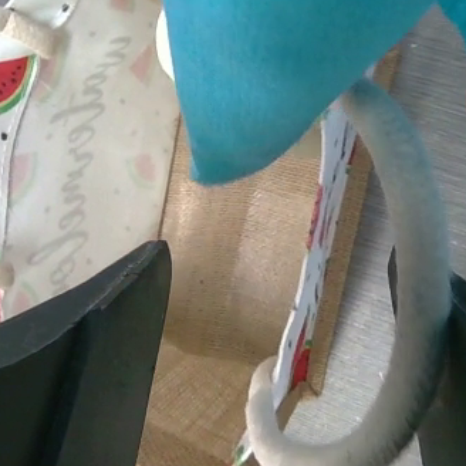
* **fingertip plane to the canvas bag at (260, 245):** 12 centimetres
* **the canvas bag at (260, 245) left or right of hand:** left
